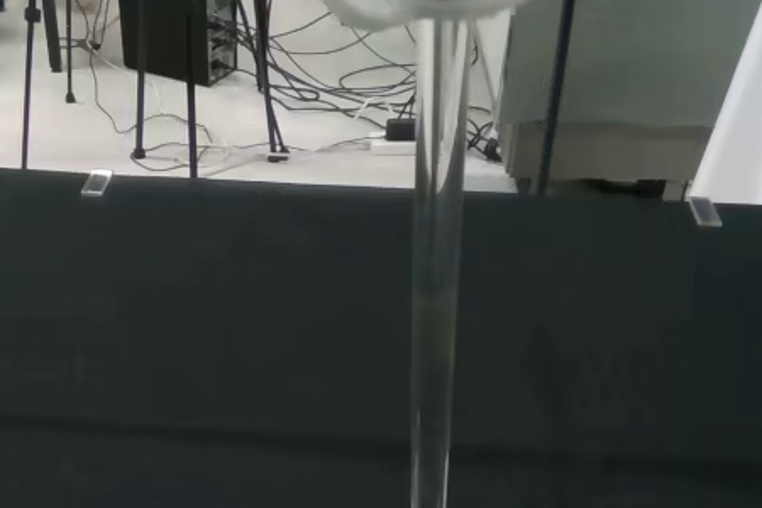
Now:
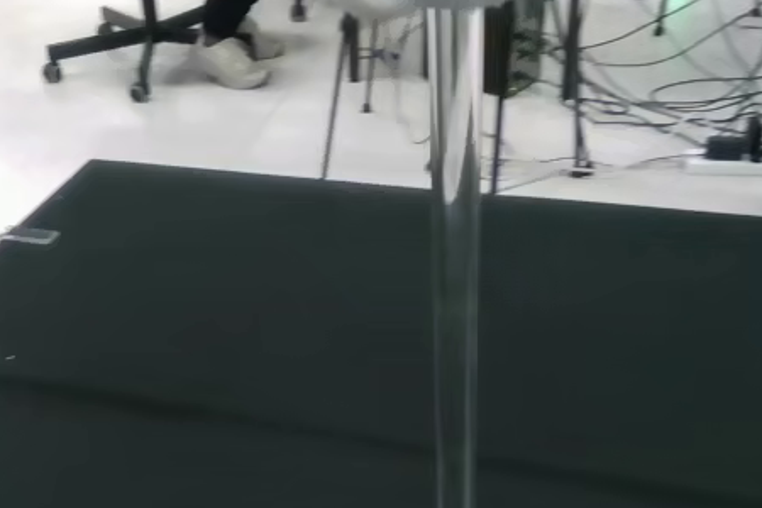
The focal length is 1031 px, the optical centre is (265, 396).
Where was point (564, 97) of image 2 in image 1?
[259, 85]
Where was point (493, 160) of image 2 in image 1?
[192, 147]
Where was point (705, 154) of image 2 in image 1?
[385, 136]
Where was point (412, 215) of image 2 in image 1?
[44, 199]
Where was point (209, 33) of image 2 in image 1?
out of view
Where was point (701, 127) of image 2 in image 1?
[383, 111]
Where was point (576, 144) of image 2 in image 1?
[271, 130]
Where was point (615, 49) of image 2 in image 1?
[302, 38]
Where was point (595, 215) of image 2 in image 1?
[215, 193]
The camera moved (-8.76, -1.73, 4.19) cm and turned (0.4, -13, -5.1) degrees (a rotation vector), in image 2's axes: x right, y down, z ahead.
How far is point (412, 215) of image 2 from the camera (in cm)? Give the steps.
Same point in image 1: (44, 199)
Lens distortion: small
Without the rotation = (44, 199) rotated by (-0.4, 13, 5.1) degrees = (299, 202)
Parallax in x = 299 − 412 = -113 px
Pixels from centre = 299 − 265 = 34 px
Depth = (focal length × move right − pixels from centre × move ahead) / parallax = (1031 × (-8.76) − 34 × 4.19) / (-113) = (-9031.56 − 142.46) / (-113) = -9174.02 / (-113) = 81.2 cm
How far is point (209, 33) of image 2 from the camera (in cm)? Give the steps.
Same point in image 1: out of view, so can't triangulate
Depth by eye ≈ 312.8 cm
